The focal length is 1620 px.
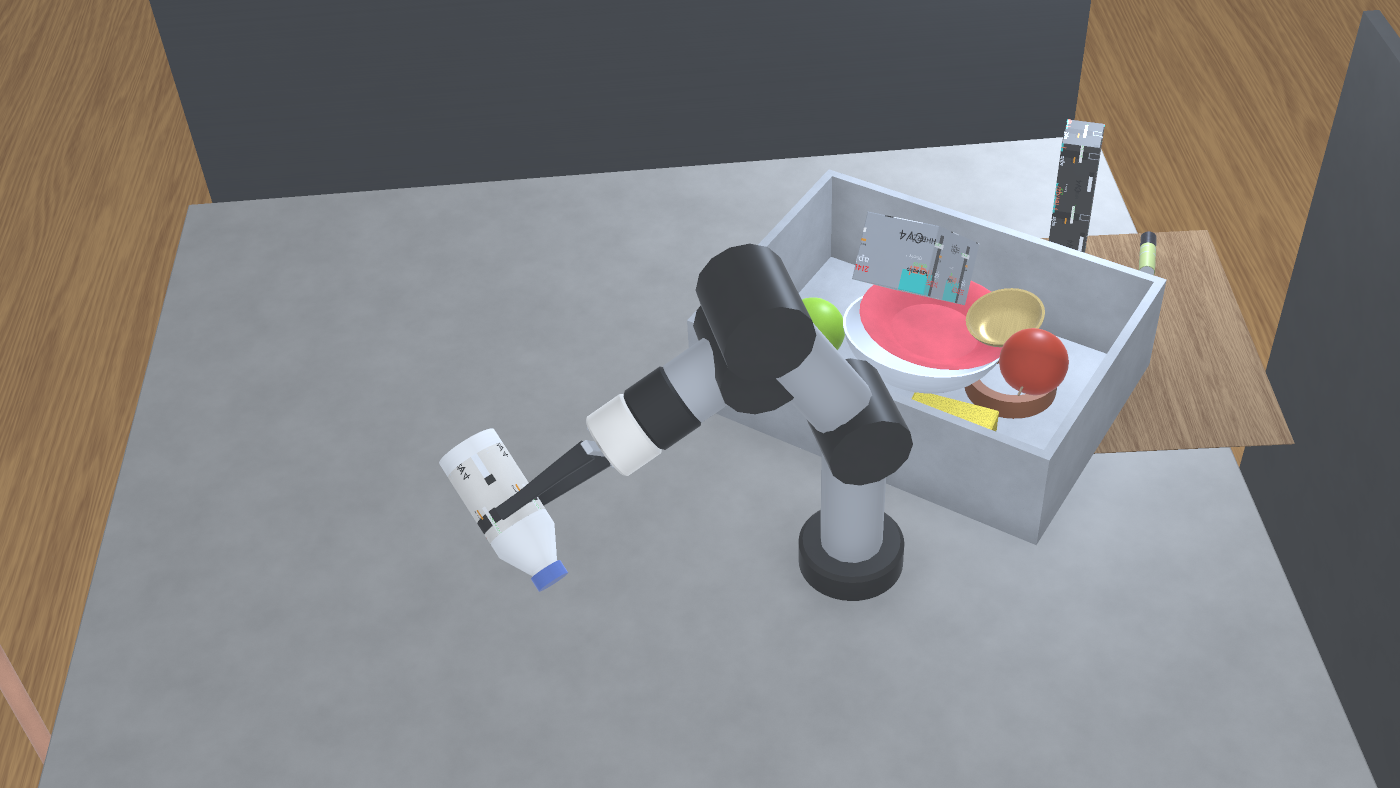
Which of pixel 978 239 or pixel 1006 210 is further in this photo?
pixel 1006 210

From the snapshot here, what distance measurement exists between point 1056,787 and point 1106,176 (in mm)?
893

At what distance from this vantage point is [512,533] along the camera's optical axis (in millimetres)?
1375

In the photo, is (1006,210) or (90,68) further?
(90,68)

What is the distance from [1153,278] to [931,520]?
0.351 meters

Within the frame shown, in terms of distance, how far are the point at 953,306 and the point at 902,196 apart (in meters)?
0.145

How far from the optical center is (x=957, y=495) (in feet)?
5.265

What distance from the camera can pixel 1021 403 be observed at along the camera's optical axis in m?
1.694

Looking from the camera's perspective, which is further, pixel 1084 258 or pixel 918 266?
pixel 1084 258

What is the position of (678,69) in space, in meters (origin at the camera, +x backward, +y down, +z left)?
(-2.113, -0.423, 0.028)

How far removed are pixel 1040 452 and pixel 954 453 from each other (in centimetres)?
9.2

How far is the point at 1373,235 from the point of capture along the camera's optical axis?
2015 millimetres

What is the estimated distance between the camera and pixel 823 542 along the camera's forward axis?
154.5 centimetres

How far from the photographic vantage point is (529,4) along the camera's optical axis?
6.667 feet

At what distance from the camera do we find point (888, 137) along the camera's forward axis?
2.211m

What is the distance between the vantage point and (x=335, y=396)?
1.785 m

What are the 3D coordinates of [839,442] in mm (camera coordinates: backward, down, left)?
(-1397, 42, -120)
